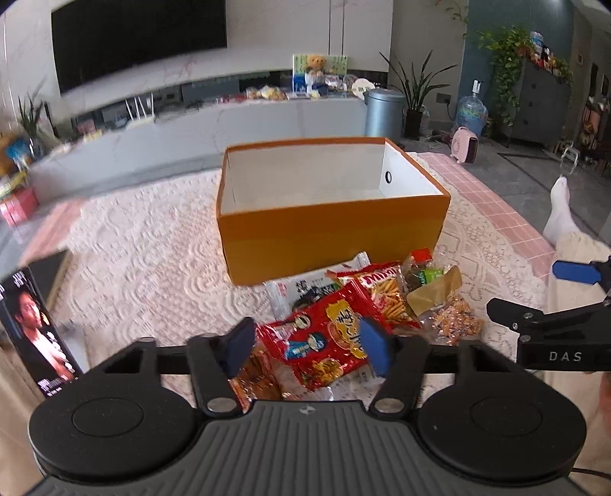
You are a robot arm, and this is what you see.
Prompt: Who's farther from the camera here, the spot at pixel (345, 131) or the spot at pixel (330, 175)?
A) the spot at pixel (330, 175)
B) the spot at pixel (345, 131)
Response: B

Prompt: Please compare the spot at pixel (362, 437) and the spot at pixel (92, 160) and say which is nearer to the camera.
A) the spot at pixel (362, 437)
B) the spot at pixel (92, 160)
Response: A

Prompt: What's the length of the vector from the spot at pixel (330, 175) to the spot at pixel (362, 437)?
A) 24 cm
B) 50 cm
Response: B

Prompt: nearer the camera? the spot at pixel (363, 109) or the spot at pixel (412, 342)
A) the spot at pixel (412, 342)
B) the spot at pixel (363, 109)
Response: A

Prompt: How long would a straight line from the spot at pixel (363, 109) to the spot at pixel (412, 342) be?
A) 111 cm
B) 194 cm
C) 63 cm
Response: B

